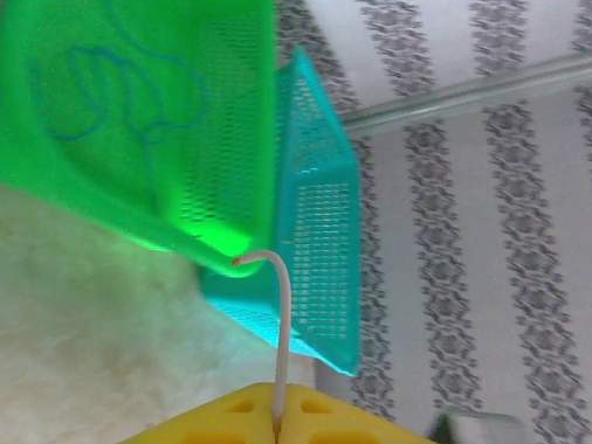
measured depth of point (163,349): 40.4 centimetres.
point (174,98) distance from lens: 46.9 centimetres.
distance from camera to point (255,208): 41.8 centimetres.
est. distance point (589,305) to point (575,235): 10.5 centimetres.
farther of point (589,305) and point (187,339): Point (589,305).
point (575,235) camera distance: 70.6 centimetres.
range to point (312,366): 72.3 centimetres.
